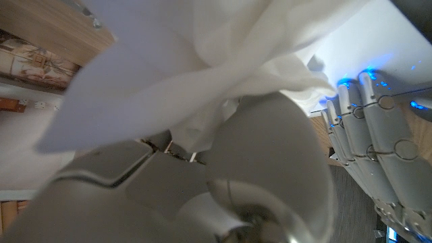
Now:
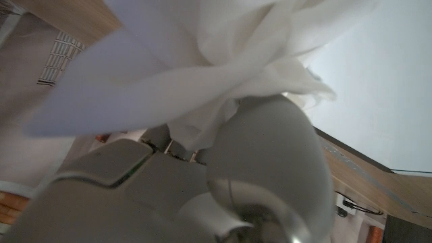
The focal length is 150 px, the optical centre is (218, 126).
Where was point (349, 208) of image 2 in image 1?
hidden
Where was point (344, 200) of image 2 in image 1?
hidden
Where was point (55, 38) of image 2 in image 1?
out of view
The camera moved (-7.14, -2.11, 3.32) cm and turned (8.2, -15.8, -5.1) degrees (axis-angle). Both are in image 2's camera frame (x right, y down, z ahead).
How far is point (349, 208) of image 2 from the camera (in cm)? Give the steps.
Match in image 1: hidden, so can't triangulate
Depth by eye ≈ 59.5 cm
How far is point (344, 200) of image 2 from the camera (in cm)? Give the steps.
Match in image 1: hidden, so can't triangulate
Depth by eye ≈ 59.2 cm
